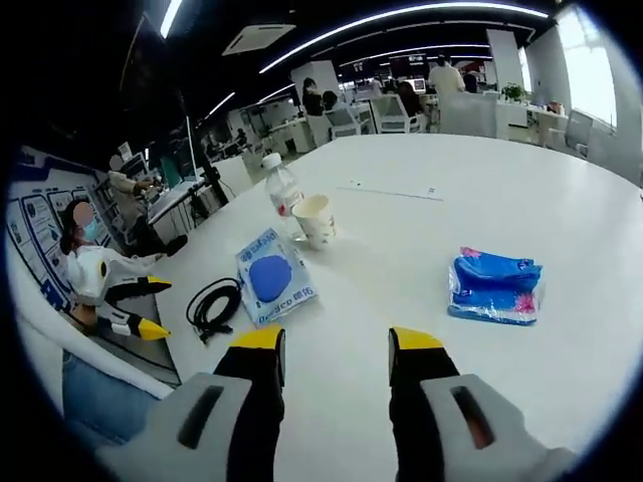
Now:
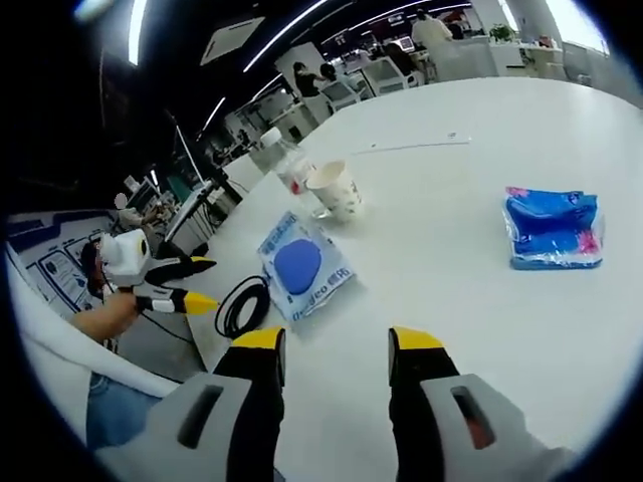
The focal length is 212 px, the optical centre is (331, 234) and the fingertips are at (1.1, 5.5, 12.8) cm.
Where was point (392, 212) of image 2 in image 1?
[359, 249]
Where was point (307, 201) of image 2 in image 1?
[289, 224]
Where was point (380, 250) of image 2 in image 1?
[342, 279]
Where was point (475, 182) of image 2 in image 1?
[437, 237]
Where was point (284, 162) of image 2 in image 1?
[277, 184]
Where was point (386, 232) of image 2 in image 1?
[350, 265]
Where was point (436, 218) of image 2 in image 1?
[394, 262]
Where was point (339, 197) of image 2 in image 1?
[317, 227]
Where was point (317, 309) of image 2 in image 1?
[280, 317]
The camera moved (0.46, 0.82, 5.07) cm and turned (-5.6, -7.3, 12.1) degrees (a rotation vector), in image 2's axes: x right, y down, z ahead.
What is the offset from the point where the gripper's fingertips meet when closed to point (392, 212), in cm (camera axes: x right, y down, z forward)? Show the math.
In image 1: (359, 249)
Lens distortion: small
Without the rotation = (359, 249) rotated by (5.6, 7.3, -12.1) degrees = (387, 219)
Disparity in y = 219 - 212 = 7 px, too small to triangulate
Depth by eye ≈ 29.8 cm
Right of the camera ≈ 8.8 cm
Down from the camera ≈ -3.2 cm
Offset = (right, down, depth) - fingertips = (8.8, -3.2, 29.8) - (1.1, 5.5, 12.8) = (7.7, -8.7, 17.0) cm
Is that point where the fingertips would close? no
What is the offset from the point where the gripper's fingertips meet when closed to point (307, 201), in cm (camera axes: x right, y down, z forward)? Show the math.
In image 1: (289, 224)
Lens distortion: small
Without the rotation = (289, 224) rotated by (5.6, 7.3, -12.1) degrees = (313, 210)
Disparity in y = 210 - 201 = 9 px, too small to triangulate
Depth by eye ≈ 35.3 cm
Right of the camera = (x - centre x) · depth / focal length = (307 - 331) · 35.3 / 212 = -4.0 cm
Down from the camera = (y - centre y) · depth / focal length = (201 - 234) · 35.3 / 212 = -5.5 cm
Offset = (right, down, depth) - fingertips = (-4.0, -5.5, 35.3) - (1.1, 5.5, 12.8) = (-5.1, -11.0, 22.5) cm
Is that point where the fingertips would close? no
